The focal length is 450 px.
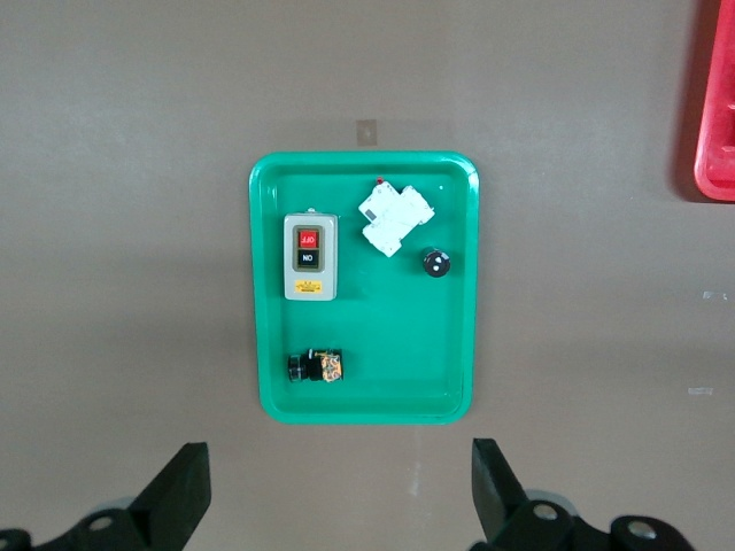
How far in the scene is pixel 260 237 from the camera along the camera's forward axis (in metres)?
0.518

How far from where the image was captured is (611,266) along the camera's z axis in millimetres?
546

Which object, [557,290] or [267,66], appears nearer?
[267,66]

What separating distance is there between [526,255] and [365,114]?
0.845ft

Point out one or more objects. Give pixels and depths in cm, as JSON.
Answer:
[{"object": "green tray", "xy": [267, 346], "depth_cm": 54.1}]

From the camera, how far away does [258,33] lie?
50.5 centimetres

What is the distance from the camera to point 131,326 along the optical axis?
22.51 inches

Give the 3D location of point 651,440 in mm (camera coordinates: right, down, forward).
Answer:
(373, 212, 586)

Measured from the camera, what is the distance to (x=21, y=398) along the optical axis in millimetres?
593

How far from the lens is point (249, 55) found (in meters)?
0.510

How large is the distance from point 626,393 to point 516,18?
480mm

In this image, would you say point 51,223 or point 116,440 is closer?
point 51,223

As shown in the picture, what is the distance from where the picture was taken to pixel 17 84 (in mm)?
520

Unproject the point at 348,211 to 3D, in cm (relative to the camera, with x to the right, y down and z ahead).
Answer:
(-2.7, -8.3, 53.9)

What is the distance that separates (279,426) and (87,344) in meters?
0.272

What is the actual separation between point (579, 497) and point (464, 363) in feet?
0.878

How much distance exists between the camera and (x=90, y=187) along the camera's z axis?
540 millimetres

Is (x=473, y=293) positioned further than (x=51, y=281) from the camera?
No
